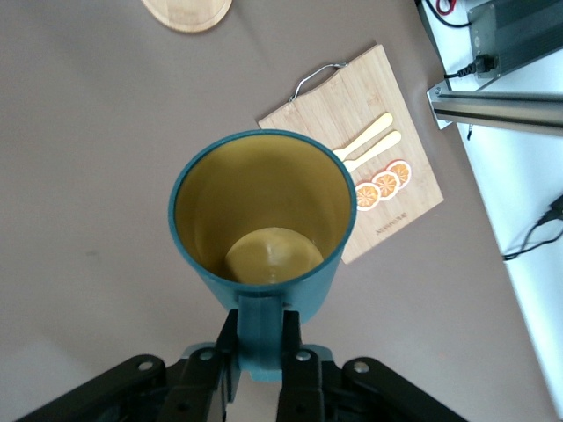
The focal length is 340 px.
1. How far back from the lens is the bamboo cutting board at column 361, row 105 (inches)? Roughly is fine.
23
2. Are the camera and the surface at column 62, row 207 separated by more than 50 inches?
Nope
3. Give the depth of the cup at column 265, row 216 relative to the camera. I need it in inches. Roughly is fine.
9
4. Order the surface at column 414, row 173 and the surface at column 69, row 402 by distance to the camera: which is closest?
surface at column 69, row 402
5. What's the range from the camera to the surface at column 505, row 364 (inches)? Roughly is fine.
37
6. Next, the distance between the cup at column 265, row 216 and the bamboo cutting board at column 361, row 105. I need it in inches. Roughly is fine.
17
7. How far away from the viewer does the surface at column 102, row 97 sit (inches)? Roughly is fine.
20
